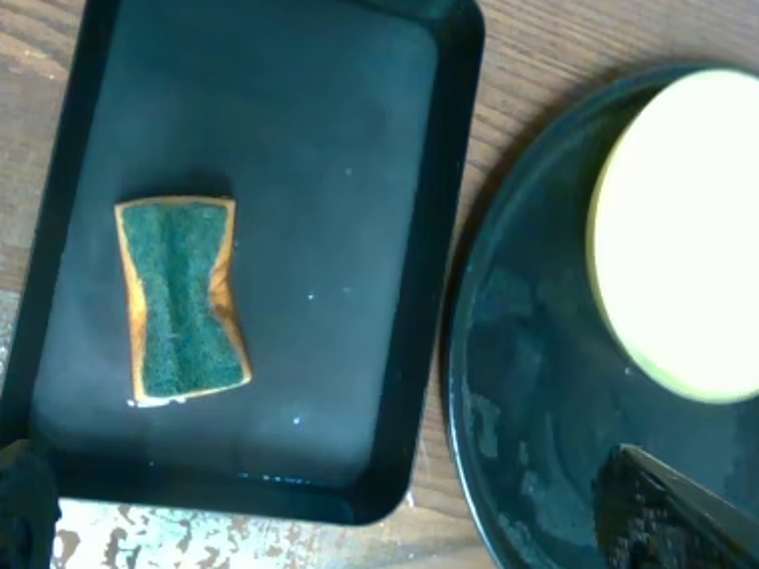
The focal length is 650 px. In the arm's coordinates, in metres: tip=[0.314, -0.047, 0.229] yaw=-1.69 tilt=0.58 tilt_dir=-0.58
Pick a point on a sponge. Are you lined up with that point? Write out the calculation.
Sponge: pixel (190, 364)
Where the gripper would land: (194, 348)
Error right in the picture ≈ -0.001 m
Error up in the picture ≈ -0.006 m
Picture right, in the arm's axes = (cos(yaw), sin(yaw)) = (cos(-1.69), sin(-1.69)) = (-0.119, -0.993)
Picture up, in the arm's axes = (-sin(yaw), cos(yaw)) = (0.993, -0.119)
Move = error right × picture right + error up × picture up = -0.001 × (-0.119, -0.993) + (-0.006) × (0.993, -0.119) = (-0.006, 0.002) m
Target = tip + move = (0.314, -0.047) + (-0.006, 0.002) = (0.308, -0.045) m
Distance to move = √((-0.006)² + 0.002²) = 0.006 m
Lined up (within 0.02 m)? 0.006 < 0.02, so yes
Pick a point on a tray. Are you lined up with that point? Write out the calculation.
Tray: pixel (278, 58)
Where the gripper would land: (194, 348)
Error right in the picture ≈ 0.042 m
Error up in the picture ≈ 0.147 m
Picture right, in the arm's axes = (cos(yaw), sin(yaw)) = (cos(-1.69), sin(-1.69)) = (-0.119, -0.993)
Picture up, in the arm's axes = (-sin(yaw), cos(yaw)) = (0.993, -0.119)
Move = error right × picture right + error up × picture up = 0.042 × (-0.119, -0.993) + 0.147 × (0.993, -0.119) = (0.141, -0.059) m
Target = tip + move = (0.314, -0.047) + (0.141, -0.059) = (0.455, -0.106) m
Distance to move = √(0.141² + (-0.059)²) = 0.153 m
Lined up (within 0.02 m)? 0.153 ≥ 0.02, so no
